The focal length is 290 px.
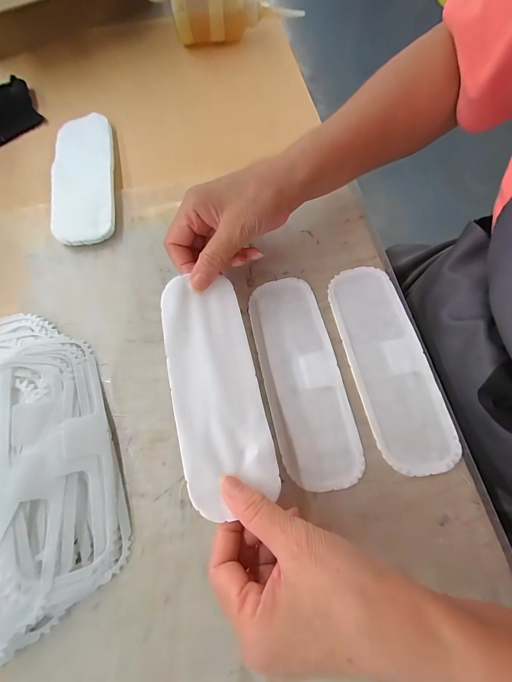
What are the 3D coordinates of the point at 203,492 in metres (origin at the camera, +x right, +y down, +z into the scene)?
(-0.036, 0.104, 0.200)

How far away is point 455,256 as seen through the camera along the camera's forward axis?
28.7cm

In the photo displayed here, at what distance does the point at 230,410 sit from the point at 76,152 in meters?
0.353

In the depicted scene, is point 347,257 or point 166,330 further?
point 347,257

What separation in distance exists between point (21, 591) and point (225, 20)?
2.088ft

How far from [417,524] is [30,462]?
0.964ft

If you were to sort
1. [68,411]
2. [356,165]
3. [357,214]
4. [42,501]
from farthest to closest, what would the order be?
1. [357,214]
2. [356,165]
3. [68,411]
4. [42,501]

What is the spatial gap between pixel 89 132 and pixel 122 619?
19.11 inches

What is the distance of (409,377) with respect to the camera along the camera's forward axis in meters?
0.263

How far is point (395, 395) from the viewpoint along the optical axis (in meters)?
0.260

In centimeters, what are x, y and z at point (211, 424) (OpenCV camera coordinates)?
(-3.3, 6.3, 21.9)

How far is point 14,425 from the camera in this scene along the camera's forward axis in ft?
0.722

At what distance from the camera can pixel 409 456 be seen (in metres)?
0.242

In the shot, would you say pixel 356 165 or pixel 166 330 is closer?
pixel 166 330

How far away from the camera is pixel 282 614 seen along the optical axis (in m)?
0.150

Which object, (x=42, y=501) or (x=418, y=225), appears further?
(x=418, y=225)

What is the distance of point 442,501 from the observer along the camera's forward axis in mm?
230

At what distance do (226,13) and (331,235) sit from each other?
34.5cm

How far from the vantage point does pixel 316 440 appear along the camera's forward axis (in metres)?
0.248

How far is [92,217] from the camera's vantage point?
0.313 metres

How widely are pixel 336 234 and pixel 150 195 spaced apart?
8.49 inches

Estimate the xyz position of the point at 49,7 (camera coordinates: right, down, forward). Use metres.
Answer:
(-0.262, -0.424, 0.371)

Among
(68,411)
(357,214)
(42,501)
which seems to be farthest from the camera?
(357,214)
